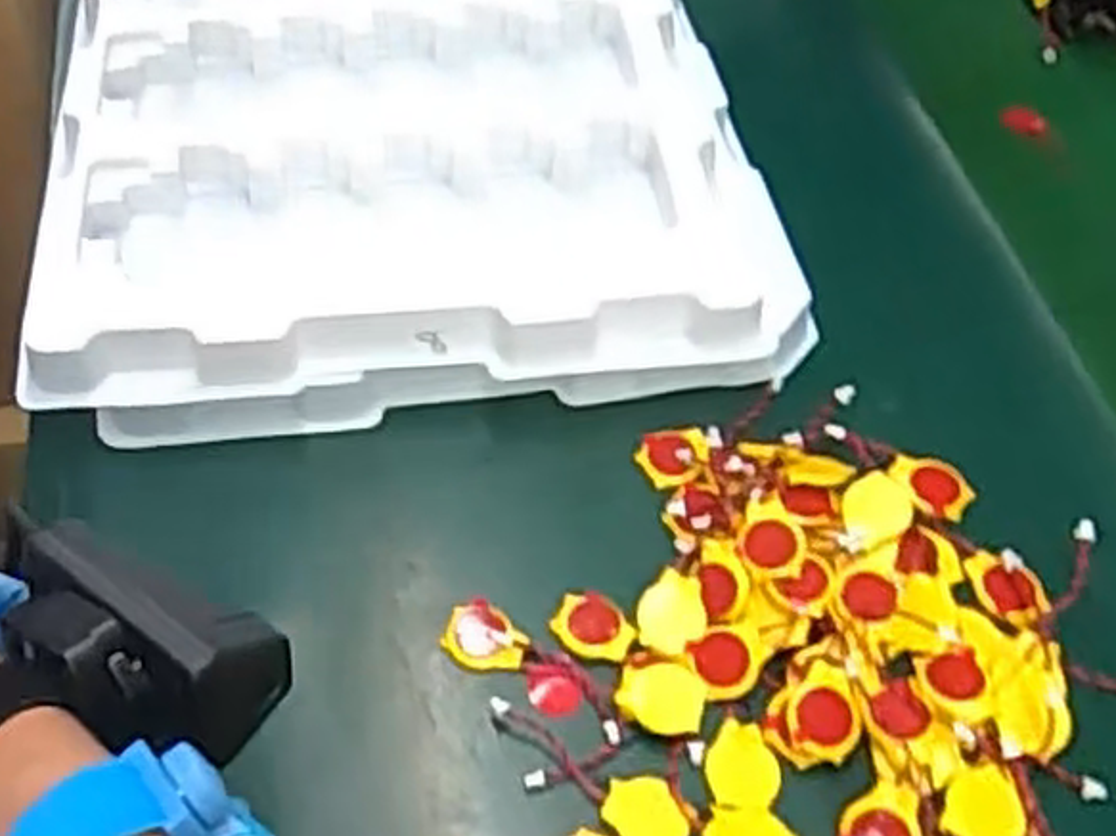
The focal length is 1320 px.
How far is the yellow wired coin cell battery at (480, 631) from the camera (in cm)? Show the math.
Opposite edges: (440, 642), (531, 642)
Actual size ≈ 2.7 cm
Size in the image = 531 - 440 = 91 px
Depth = focal length · actual size / size in the image = 1320 · 2.7 / 91 = 39.2 cm
